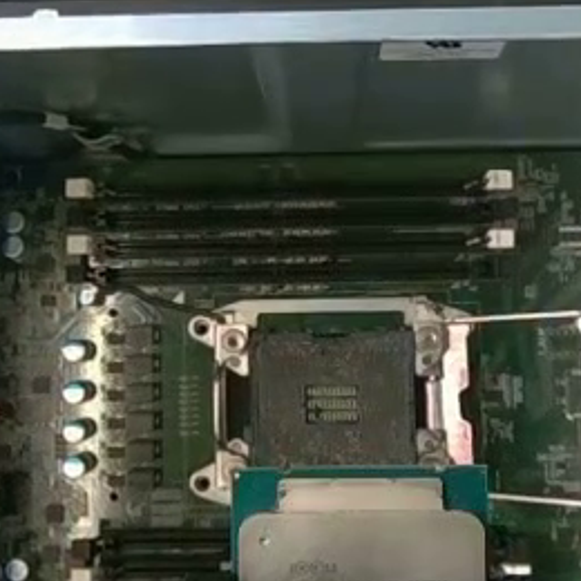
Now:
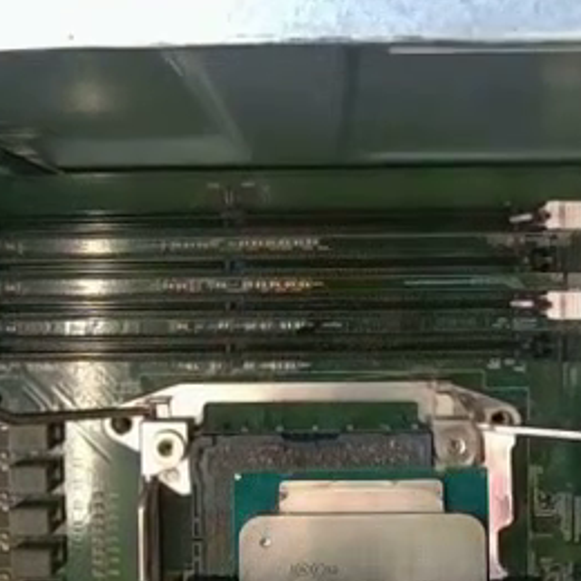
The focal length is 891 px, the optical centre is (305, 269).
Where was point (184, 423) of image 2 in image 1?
[244, 325]
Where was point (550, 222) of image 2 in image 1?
[489, 185]
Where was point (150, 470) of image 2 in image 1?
[221, 358]
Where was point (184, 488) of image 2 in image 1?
[244, 371]
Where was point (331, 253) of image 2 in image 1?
[344, 211]
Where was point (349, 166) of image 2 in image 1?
[356, 152]
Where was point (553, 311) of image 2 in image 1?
[492, 243]
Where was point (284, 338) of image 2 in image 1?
[313, 267]
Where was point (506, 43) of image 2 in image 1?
[425, 41]
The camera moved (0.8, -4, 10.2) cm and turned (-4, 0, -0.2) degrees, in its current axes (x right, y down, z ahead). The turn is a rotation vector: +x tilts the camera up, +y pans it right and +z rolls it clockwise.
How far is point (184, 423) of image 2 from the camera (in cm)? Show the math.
In image 1: (244, 325)
Lens distortion: small
Corrected for the turn = (244, 325) rotated by (4, 0, 0.2) degrees = (244, 263)
Shift in y = 263 − 423 = -160 px
Pixels from centre = 263 − 269 = -6 px
Depth = (focal length × move down − pixels from centre × move ahead) / shift = (891 × (-4) − (-6) × 10.2) / (-160) = (-3564 − (-61.2)) / (-160) = -3502.8 / (-160) = 21.9 cm
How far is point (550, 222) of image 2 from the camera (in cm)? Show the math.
In image 1: (489, 185)
Lens distortion: small
Corrected for the turn = (489, 185) rotated by (4, 0, 0.2) degrees = (491, 122)
Shift in y = 122 − 222 = -100 px
Pixels from centre = 122 − 269 = -147 px
Depth = (focal length × move down − pixels from centre × move ahead) / shift = (891 × (-4) − (-147) × 10.2) / (-100) = (-3564 − (-1499.4)) / (-100) = -2064.6 / (-100) = 20.6 cm
